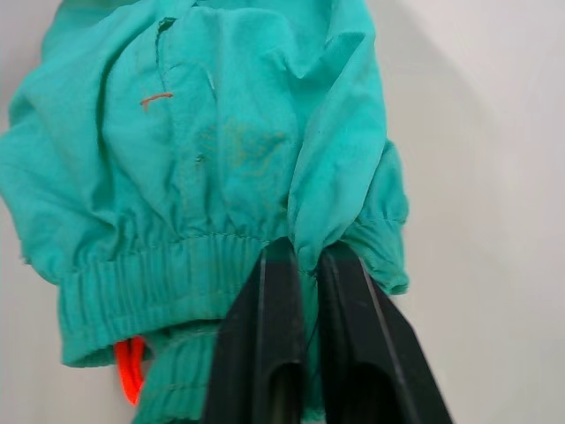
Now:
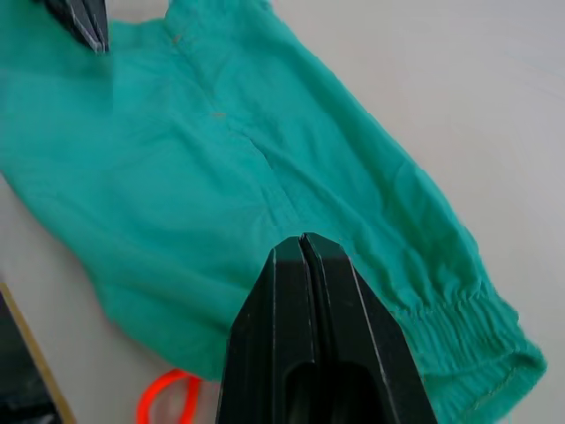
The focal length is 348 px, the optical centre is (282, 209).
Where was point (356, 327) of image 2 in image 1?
on the gripper
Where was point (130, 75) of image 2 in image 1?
out of view
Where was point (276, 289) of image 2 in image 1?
on the gripper
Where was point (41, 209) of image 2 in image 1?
out of view
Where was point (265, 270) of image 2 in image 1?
on the gripper
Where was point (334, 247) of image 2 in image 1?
on the gripper
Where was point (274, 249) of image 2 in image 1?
on the gripper
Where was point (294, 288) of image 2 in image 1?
on the gripper
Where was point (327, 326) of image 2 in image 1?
on the gripper
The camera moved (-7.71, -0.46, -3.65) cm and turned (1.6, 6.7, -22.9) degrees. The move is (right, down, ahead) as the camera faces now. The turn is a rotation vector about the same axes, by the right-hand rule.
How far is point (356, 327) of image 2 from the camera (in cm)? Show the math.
Same point in image 1: it moves with the camera, so can't triangulate
Estimated depth ≈ 6.0 cm
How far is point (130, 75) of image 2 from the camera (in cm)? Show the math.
Same point in image 1: out of view, so can't triangulate
Estimated depth ≈ 22.6 cm
